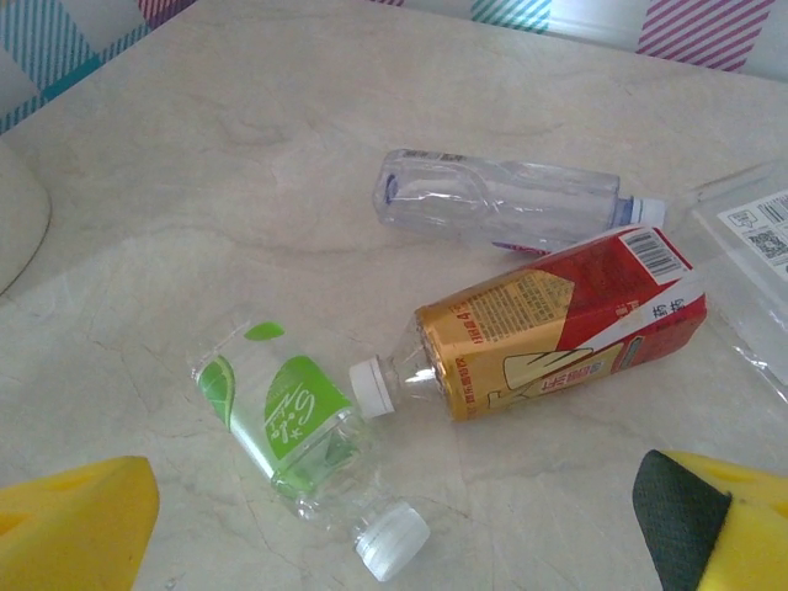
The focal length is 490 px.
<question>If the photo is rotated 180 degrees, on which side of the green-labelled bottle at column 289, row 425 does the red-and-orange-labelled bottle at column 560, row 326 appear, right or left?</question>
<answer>Left</answer>
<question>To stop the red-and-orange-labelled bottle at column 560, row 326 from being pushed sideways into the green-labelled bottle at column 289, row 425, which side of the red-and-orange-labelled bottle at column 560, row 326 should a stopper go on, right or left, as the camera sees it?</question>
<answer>Left</answer>
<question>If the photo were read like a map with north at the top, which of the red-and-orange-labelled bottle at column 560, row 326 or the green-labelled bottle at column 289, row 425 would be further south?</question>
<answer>The green-labelled bottle</answer>
